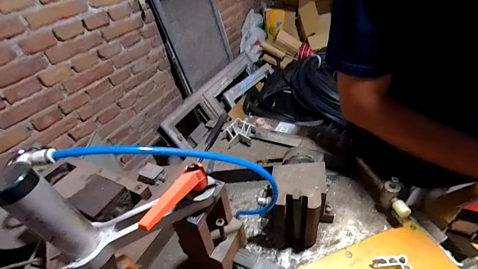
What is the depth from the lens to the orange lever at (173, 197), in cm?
27.5
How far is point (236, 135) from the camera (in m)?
0.68
